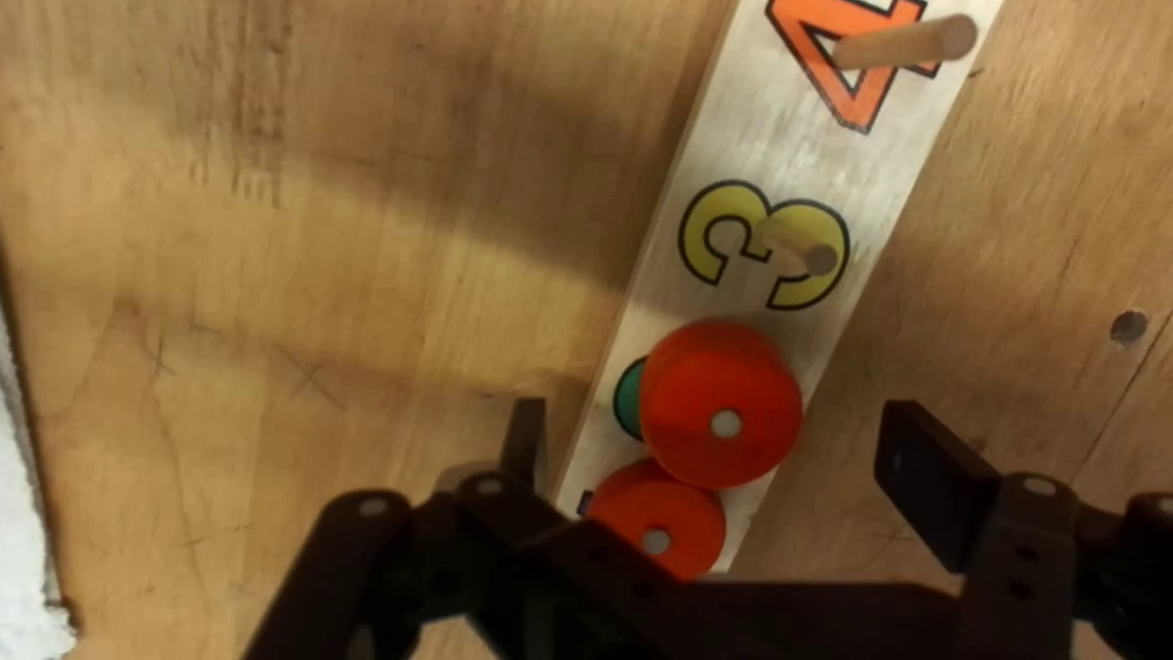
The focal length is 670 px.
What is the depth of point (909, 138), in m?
0.15
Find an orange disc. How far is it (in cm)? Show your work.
Location: (718, 388)
Edge pixels: (720, 321), (720, 489)
Apparent span = 489 - 321 = 168 px
Real span ≈ 3.9 cm
Depth = focal length · real span / apparent span = 670 · 3.9 / 168 = 15.6 cm
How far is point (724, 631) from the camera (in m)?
0.08
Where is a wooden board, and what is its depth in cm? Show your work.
Location: (808, 140)
Edge pixels: (660, 200), (860, 292)
Apparent span = √((860 - 660)² + (292 - 200)²) = 220 px
Real span ≈ 5.4 cm
Depth = focal length · real span / apparent span = 670 · 5.4 / 220 = 16.4 cm
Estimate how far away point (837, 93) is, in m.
0.15
